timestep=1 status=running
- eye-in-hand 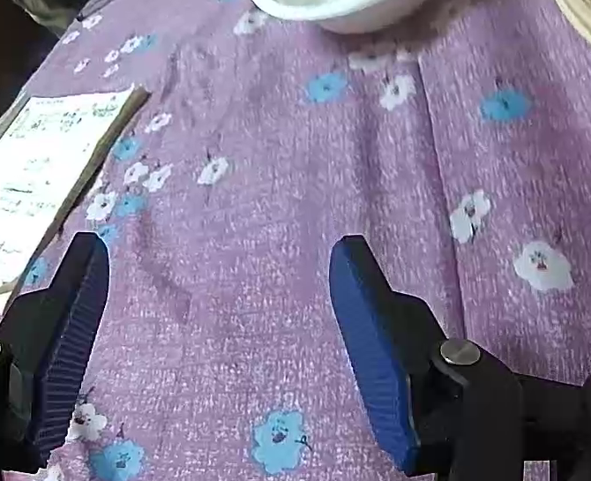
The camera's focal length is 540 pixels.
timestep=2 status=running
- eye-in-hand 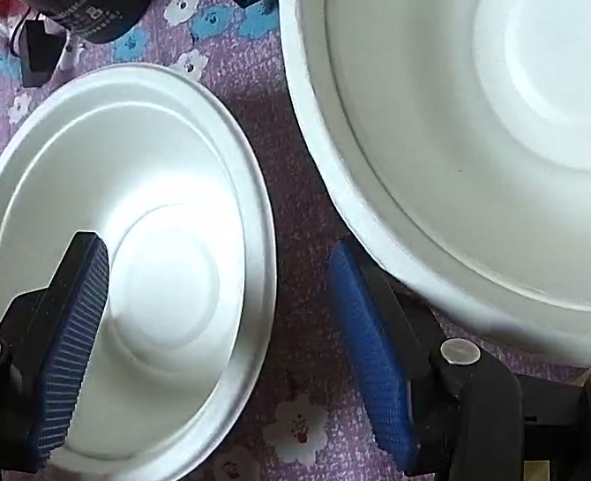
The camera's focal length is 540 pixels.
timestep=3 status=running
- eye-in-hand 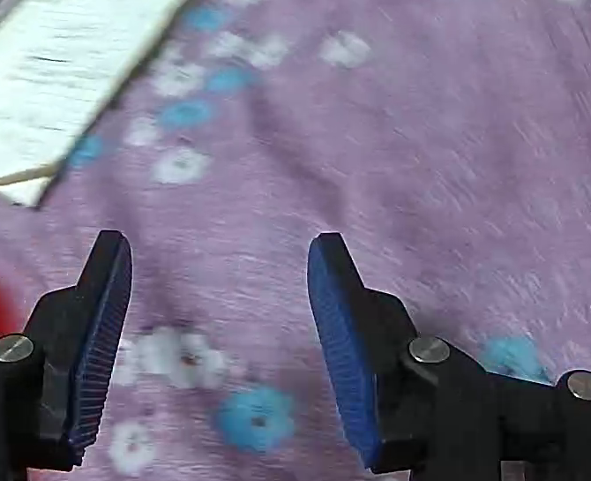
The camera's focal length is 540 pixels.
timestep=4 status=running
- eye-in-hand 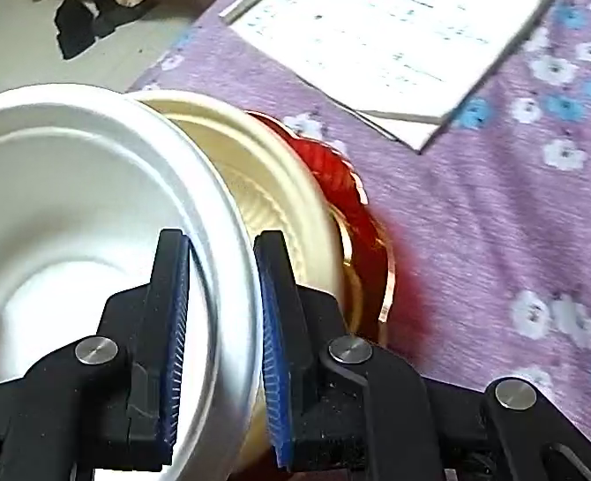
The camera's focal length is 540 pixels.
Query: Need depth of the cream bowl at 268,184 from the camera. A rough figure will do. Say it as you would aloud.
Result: Eighteen centimetres.
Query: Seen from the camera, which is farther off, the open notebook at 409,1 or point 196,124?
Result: The open notebook at 409,1.
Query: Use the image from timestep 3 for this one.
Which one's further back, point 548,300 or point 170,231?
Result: Point 170,231.
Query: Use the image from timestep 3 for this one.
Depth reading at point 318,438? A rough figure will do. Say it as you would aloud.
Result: Fourteen centimetres.
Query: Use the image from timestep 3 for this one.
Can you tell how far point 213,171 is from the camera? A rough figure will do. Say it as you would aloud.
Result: Twenty centimetres.
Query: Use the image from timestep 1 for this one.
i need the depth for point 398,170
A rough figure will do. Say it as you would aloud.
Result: Twenty-two centimetres.
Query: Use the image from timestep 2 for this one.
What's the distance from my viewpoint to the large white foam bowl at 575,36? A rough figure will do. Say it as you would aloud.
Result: Thirteen centimetres.
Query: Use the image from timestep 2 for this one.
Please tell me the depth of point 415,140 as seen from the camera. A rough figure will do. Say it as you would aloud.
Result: Thirteen centimetres.
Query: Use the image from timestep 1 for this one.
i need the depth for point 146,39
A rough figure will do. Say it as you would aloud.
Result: Forty-three centimetres.
